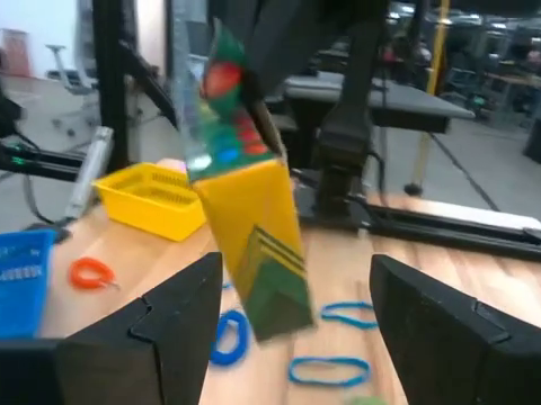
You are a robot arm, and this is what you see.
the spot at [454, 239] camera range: 56.4 cm
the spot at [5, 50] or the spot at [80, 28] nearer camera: The spot at [80, 28]
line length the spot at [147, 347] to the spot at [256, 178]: 5.3 cm
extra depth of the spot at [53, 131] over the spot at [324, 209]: 261.5 cm
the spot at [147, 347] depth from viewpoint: 5.5 cm
